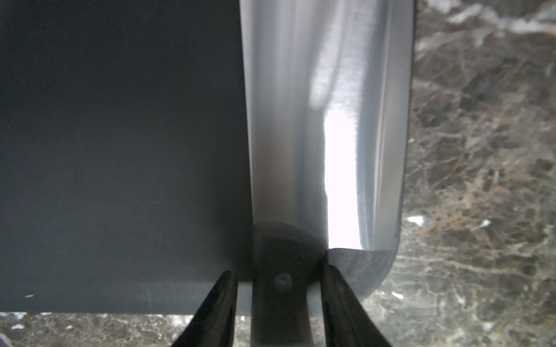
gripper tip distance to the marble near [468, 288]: 0.102 m.
